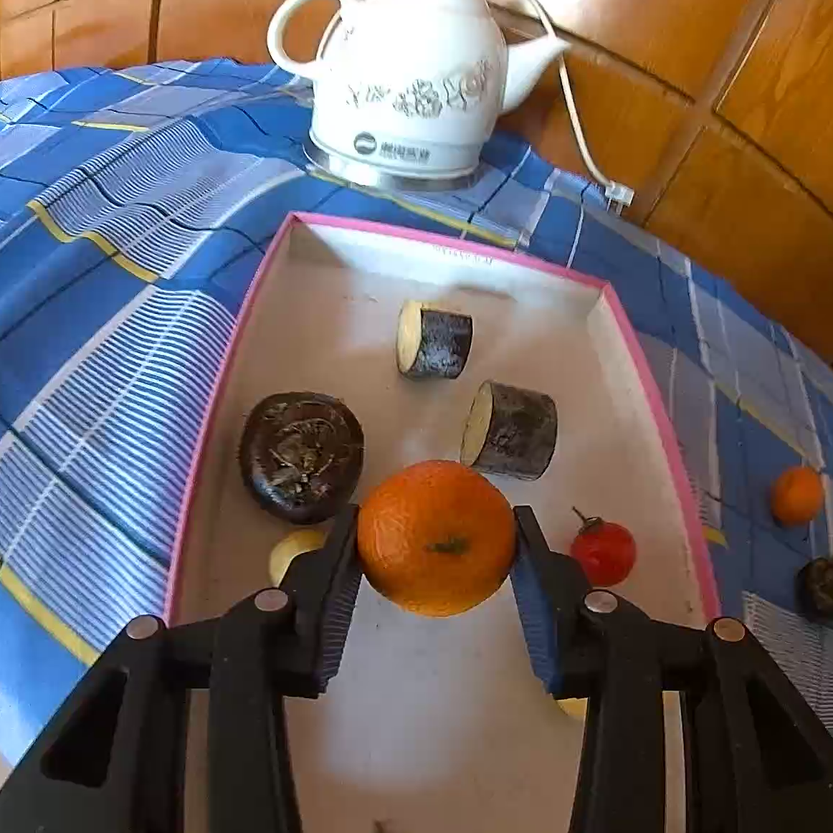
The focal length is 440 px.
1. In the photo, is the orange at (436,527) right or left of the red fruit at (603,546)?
Left
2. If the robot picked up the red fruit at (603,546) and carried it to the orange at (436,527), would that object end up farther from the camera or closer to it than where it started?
Closer
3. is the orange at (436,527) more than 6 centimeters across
No
